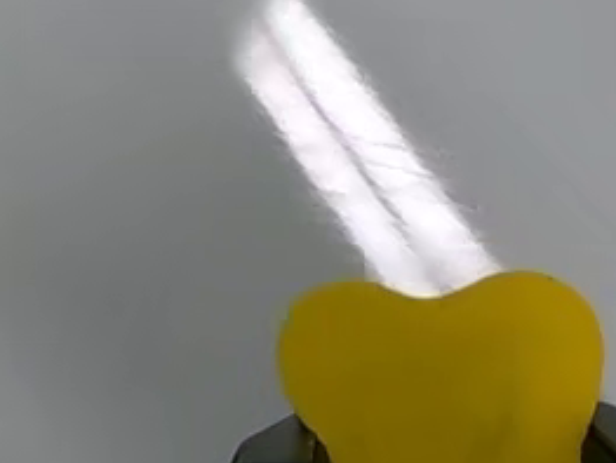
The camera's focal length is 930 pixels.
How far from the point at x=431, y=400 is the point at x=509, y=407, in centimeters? 0.8 centimeters.
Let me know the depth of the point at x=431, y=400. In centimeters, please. 8.9 centimeters.
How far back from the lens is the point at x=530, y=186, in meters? 0.127 meters.
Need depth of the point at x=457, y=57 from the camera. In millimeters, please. 134 millimeters.
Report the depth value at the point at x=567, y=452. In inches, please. 3.4 inches.
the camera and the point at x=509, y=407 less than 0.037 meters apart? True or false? False.
